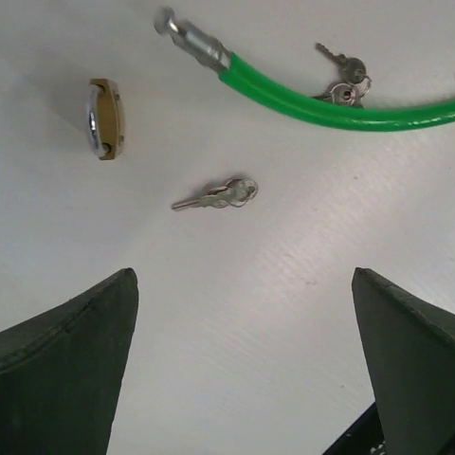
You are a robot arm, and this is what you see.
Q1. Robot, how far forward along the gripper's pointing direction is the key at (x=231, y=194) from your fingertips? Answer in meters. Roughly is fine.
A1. Close to 0.08 m.

